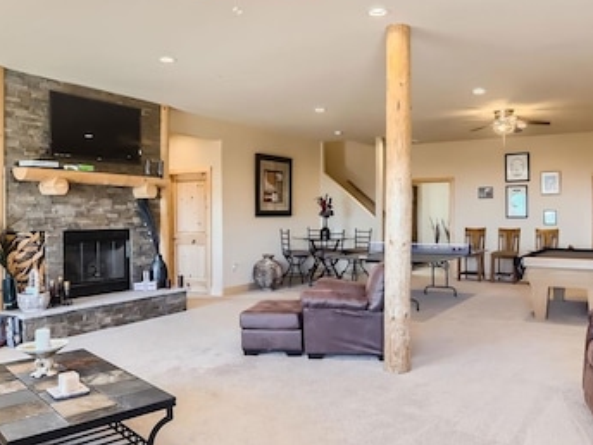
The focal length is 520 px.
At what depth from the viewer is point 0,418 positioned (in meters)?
2.45

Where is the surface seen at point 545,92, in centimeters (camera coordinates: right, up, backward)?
(315, 164, -627)

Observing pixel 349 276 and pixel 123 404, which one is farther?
pixel 349 276

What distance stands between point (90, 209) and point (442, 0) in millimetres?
4917

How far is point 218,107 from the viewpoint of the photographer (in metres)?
7.63

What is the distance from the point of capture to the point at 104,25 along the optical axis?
433 cm

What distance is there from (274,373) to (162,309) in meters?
2.98

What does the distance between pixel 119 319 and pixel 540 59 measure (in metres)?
5.48

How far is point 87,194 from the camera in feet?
21.7

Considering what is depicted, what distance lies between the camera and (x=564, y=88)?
19.9ft

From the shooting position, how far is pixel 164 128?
24.4ft

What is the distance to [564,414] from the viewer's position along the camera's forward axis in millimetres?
3273

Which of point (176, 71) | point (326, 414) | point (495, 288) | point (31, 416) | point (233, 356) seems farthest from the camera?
point (495, 288)

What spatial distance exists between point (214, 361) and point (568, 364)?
306cm

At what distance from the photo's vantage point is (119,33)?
4531 millimetres

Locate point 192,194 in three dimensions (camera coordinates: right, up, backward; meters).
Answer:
(-1.75, 0.50, -8.92)

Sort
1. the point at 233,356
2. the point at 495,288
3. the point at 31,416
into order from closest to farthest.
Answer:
1. the point at 31,416
2. the point at 233,356
3. the point at 495,288

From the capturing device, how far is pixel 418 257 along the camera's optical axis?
7377 millimetres

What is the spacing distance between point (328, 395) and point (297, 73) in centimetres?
351

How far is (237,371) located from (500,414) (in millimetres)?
2099

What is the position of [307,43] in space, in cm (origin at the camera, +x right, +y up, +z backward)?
(11, 165, -471)

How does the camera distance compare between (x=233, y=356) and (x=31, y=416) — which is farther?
(x=233, y=356)

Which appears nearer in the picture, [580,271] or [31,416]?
[31,416]
